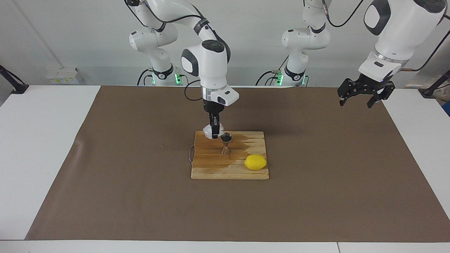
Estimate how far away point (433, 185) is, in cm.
91.6
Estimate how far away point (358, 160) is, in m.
0.977
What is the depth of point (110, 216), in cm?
82.3
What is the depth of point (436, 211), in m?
0.853
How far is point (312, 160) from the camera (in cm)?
96.9
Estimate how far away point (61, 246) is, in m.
0.761
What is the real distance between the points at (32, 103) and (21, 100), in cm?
7.1
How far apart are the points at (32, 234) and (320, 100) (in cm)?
138.3
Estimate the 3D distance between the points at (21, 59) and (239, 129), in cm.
200.9
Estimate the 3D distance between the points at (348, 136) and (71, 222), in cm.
123.7
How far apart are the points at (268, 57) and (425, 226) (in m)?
1.470
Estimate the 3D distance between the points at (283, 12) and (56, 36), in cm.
171.8
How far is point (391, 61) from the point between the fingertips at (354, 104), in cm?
21.5
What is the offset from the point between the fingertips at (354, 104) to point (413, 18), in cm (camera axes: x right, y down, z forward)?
-3.3, -16.1, -26.8
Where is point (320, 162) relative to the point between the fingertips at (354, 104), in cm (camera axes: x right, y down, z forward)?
-1.6, 23.5, 22.5
